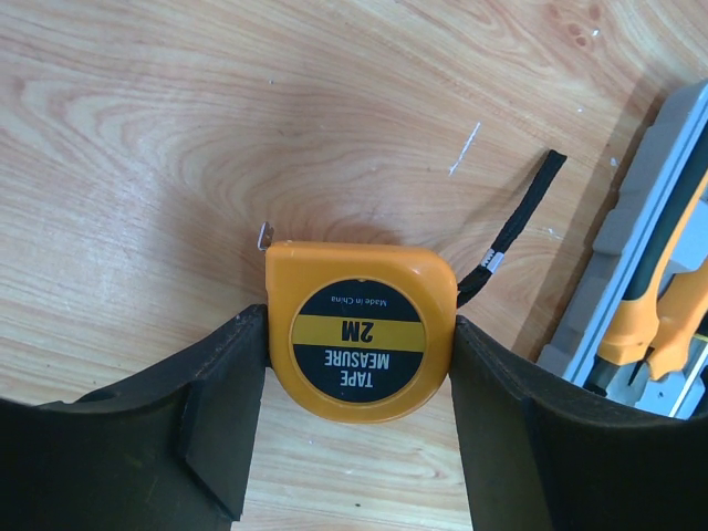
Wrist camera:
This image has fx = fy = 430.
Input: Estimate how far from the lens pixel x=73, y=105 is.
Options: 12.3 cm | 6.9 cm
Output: 12.3 cm
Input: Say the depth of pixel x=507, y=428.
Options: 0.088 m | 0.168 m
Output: 0.088 m
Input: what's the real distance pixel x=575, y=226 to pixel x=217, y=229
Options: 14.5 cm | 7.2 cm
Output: 14.5 cm
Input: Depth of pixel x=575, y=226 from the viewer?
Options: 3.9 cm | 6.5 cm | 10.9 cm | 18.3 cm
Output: 18.3 cm
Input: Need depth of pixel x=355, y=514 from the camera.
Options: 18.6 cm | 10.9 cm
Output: 18.6 cm
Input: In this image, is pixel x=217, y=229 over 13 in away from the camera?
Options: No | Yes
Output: No
